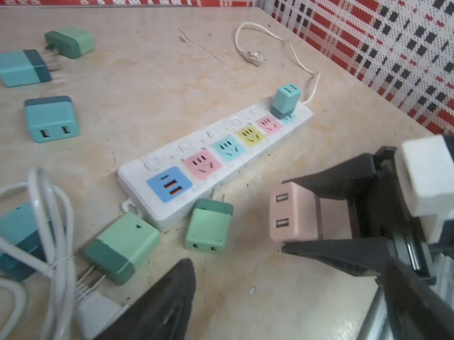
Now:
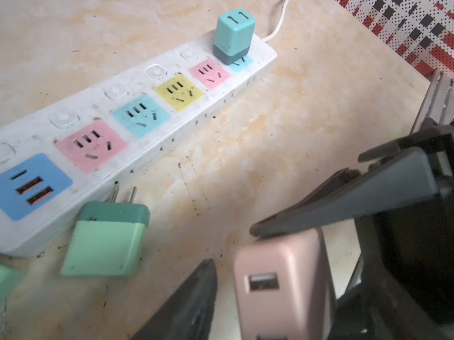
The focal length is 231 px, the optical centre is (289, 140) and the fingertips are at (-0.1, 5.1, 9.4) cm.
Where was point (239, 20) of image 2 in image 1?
[290, 90]
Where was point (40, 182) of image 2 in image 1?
[175, 183]
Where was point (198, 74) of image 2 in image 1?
[261, 124]
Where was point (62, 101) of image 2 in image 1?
[185, 137]
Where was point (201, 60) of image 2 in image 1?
[263, 115]
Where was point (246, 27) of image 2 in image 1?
[295, 94]
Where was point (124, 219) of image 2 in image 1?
[221, 210]
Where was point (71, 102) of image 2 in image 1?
[190, 138]
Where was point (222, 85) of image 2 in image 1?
[277, 132]
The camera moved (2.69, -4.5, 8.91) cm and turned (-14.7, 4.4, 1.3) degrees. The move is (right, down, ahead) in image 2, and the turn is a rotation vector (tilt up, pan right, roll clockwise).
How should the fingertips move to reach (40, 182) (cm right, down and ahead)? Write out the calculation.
Same point in image 1: (175, 183)
Lens distortion: small
Corrected for the turn = (175, 183) rotated by (14.7, -4.4, -1.3) degrees = (154, 127)
Disparity in x = 154 - 40 = 114 px
Pixels from centre = 154 - 289 = -135 px
Depth = (focal length * move right - pixels from centre * move ahead) / disparity = (231 * 2.69 - (-135) * 8.91) / 114 = (621.39 - (-1202.85)) / 114 = 1824.24 / 114 = 16.0 cm
Right of the camera ~ -17.3 cm
Down from the camera ~ 2.7 cm
Offset = (right, down, depth) - fingertips = (-17.3, 2.7, 16.0) - (-0.1, 5.1, 9.4) = (-17.2, -2.4, 6.6) cm
Is that point where the fingertips would close? no
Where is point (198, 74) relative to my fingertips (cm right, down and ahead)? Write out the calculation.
Same point in image 1: (261, 124)
Lens distortion: small
Corrected for the turn = (261, 124) rotated by (14.7, -4.4, -1.3) degrees = (240, 62)
Disparity in x = 240 - 198 = 42 px
Pixels from centre = 240 - 289 = -49 px
Depth = (focal length * move right - pixels from centre * move ahead) / disparity = (231 * 2.69 - (-49) * 8.91) / 42 = (621.39 - (-436.59)) / 42 = 1057.98 / 42 = 25.2 cm
Right of the camera ~ -9.9 cm
Down from the camera ~ -6.9 cm
Offset = (right, down, depth) - fingertips = (-9.9, -6.9, 25.2) - (-0.1, 5.1, 9.4) = (-9.8, -12.0, 15.8) cm
Is that point where the fingertips would close? no
